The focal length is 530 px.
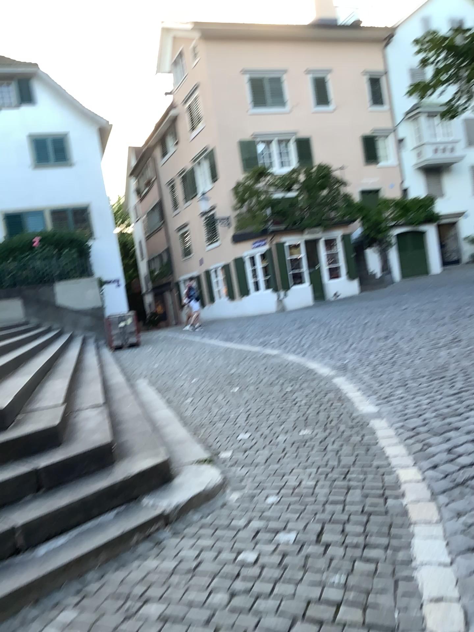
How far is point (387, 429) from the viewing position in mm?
4102

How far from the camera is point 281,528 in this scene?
8.94 ft

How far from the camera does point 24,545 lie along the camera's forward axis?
2.64 metres

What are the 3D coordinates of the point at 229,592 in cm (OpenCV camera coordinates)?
(-3, 119, 221)

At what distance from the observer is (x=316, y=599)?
2.09m

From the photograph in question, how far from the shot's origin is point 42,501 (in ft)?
9.48

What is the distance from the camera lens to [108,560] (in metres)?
2.60

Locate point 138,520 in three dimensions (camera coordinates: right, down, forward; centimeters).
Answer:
(-52, 113, 283)

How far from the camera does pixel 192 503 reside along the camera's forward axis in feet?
10.2

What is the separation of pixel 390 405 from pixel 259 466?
63.8 inches

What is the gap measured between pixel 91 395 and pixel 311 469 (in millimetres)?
2392

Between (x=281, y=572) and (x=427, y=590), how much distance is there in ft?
1.97

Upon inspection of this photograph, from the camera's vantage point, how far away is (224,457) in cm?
395

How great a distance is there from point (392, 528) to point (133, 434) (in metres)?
2.25

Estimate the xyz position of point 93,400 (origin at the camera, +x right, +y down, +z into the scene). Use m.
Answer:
(-1.30, 0.83, 4.83)

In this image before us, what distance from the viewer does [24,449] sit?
11.0ft
